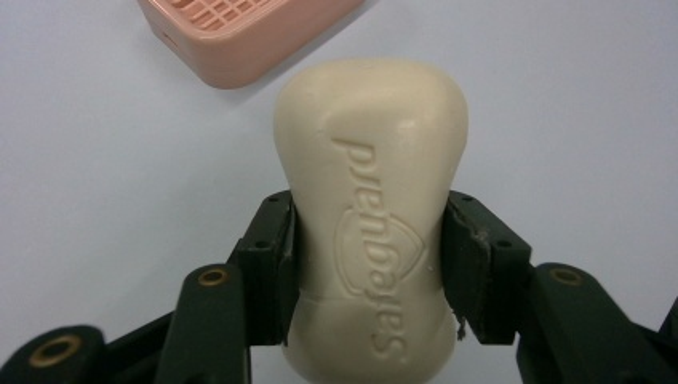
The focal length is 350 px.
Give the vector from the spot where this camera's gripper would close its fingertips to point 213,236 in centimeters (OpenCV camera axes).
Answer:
(-6.6, 1.2, 4.2)

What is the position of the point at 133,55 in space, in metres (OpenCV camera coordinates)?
(-0.117, -0.078, 0.195)

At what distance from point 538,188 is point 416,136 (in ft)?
0.424

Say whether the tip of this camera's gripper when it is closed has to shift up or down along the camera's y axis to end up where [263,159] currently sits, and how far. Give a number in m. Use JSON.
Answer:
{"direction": "up", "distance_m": 0.024}

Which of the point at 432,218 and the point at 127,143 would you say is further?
the point at 127,143

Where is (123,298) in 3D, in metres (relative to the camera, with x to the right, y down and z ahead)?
(-0.090, 0.044, 0.145)

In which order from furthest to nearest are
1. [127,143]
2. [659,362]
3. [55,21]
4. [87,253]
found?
[55,21] → [127,143] → [87,253] → [659,362]

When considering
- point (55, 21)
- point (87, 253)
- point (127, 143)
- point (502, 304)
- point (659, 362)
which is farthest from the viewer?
point (55, 21)

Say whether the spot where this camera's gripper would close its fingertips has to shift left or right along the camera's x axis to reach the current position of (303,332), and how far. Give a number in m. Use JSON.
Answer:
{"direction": "left", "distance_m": 0.018}

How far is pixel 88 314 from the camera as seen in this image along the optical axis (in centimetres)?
14.2

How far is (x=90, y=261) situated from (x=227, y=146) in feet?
0.257

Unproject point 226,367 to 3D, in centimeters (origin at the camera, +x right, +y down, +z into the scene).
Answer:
(-1.6, 2.4, 4.8)

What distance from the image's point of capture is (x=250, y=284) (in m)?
0.070

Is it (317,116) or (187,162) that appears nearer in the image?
(317,116)

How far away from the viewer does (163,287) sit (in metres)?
0.147

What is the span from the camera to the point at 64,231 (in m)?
0.155

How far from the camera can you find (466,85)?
0.632 feet

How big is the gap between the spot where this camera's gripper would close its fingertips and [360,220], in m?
0.040

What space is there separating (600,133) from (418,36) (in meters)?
0.113

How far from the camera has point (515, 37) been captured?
0.684 ft

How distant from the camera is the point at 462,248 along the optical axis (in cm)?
7.7

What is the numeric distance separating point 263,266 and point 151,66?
17.5 cm

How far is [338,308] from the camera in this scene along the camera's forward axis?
7.7 centimetres

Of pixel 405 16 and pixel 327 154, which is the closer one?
pixel 327 154

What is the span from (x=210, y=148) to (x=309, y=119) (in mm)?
116

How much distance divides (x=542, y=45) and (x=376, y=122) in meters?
0.193

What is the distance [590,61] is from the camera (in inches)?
8.04
